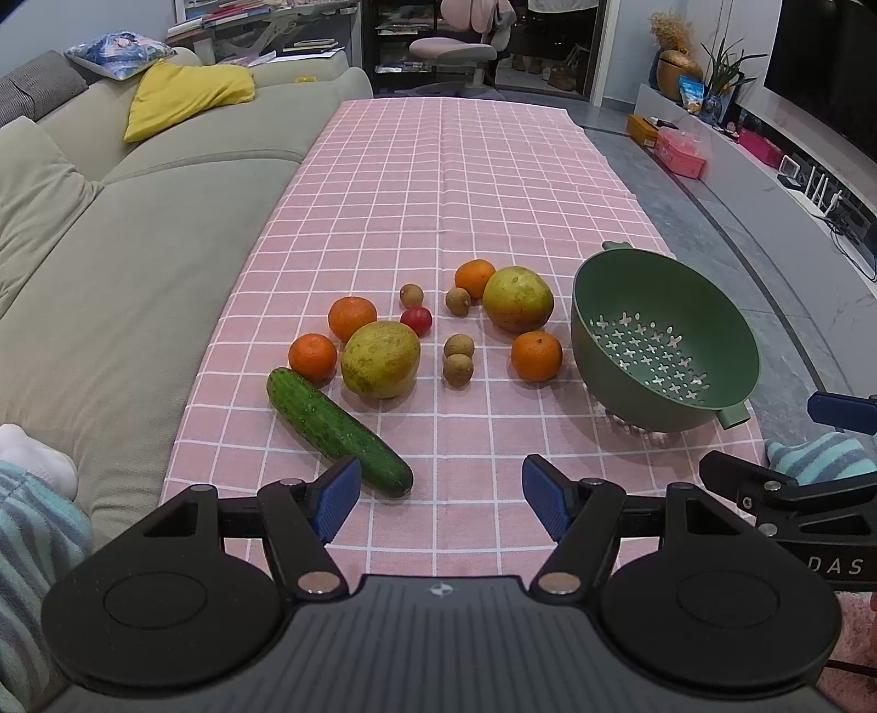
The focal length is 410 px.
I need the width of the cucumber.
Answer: ~1.5 inches
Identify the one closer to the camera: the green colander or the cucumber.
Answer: the cucumber
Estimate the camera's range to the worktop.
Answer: ~23.9 inches
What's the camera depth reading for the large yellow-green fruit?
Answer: ~14.3 inches
